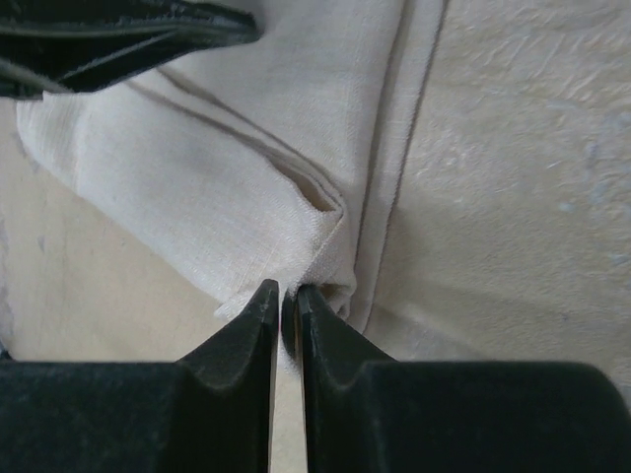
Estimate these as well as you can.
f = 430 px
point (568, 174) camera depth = 12.2 centimetres
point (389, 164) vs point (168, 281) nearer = point (389, 164)
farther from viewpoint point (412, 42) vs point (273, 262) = point (273, 262)
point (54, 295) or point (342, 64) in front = point (342, 64)
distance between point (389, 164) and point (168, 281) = 15.9 centimetres
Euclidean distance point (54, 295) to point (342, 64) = 34.3 centimetres
